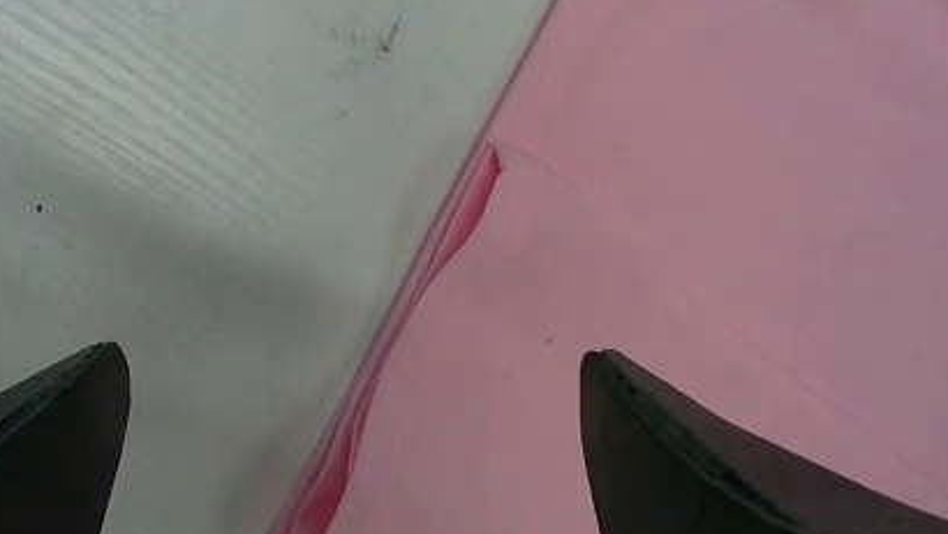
Looking at the image, is the pink cloth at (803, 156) situated on the gripper's left or right? -> To center on the pink cloth, the arm must translate right.
Distance the end effector must still advance to draw even with the pink cloth? -> The approach-axis offset between the TCP and the pink cloth is 5.4 inches.
